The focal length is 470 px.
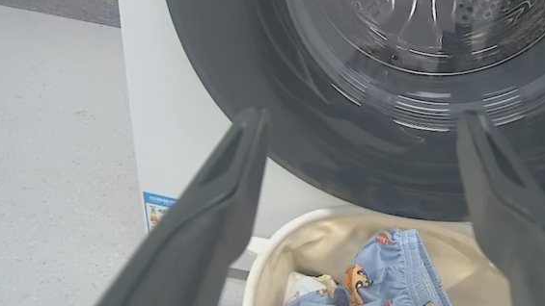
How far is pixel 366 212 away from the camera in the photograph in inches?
21.30

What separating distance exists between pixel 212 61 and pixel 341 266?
0.28m

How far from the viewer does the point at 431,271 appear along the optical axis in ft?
1.55

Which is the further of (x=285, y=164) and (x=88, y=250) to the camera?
(x=88, y=250)

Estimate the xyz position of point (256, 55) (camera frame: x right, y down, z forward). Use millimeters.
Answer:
(-15, -88, 436)

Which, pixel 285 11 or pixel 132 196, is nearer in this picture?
pixel 285 11

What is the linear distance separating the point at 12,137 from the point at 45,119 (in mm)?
59

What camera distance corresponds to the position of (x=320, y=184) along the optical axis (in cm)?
49.6

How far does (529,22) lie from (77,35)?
102.5cm

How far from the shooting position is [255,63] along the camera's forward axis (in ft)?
1.44

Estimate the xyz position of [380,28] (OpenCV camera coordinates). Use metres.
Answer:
(0.105, -0.122, 0.450)

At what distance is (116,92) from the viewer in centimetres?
99.6

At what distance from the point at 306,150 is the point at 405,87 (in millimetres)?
120

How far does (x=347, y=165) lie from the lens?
1.560 feet

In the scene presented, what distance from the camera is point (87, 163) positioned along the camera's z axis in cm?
86.7

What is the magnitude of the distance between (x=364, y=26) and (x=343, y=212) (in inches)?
8.29

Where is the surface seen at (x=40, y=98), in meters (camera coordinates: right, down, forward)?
(-0.428, -0.107, 0.988)

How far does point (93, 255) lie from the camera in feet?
2.42

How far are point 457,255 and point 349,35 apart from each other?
28.3 cm

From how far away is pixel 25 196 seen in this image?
32.24 inches

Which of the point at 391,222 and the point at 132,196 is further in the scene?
the point at 132,196
